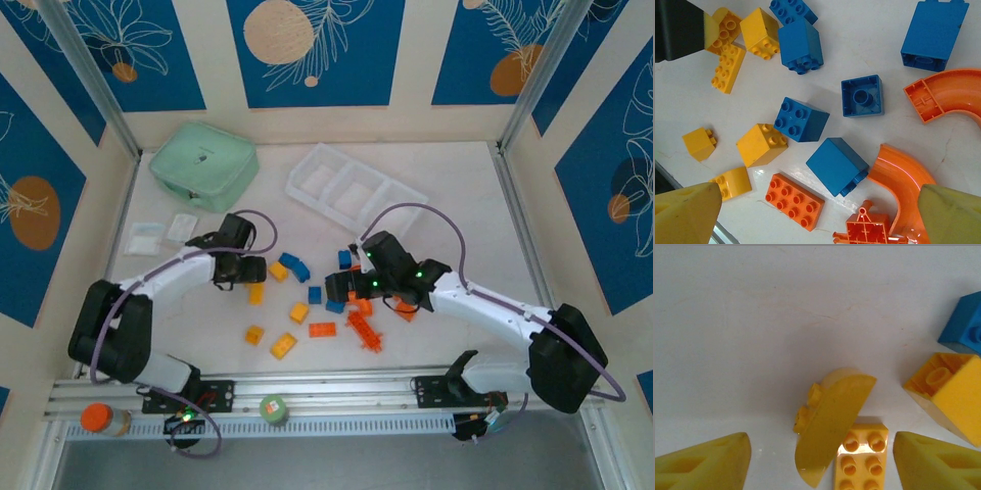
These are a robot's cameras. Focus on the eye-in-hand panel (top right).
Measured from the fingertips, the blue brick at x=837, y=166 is 7.1 centimeters away.
